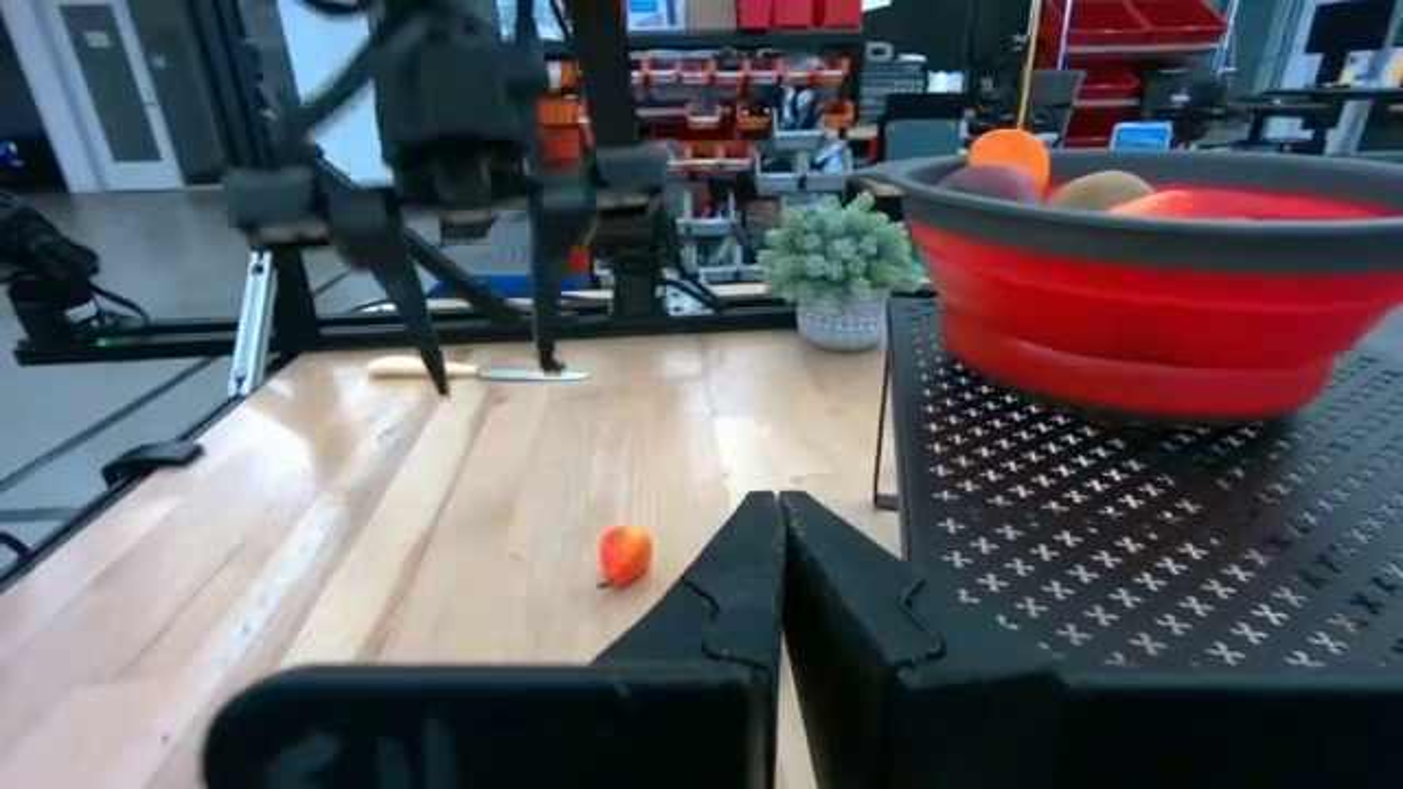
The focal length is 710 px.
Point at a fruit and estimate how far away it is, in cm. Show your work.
Location: (625, 544)
Opposite edges: (624, 527), (624, 586)
Size in the image = 586 - 527 = 59 px
Real size ≈ 3.2 cm
Depth = focal length * real size / size in the image = 710 * 3.2 / 59 = 38.5 cm
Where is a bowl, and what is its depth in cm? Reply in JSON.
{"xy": [1143, 316], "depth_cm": 21.8}
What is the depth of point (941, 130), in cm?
221.3
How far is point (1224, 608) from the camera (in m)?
0.171
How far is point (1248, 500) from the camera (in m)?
0.213
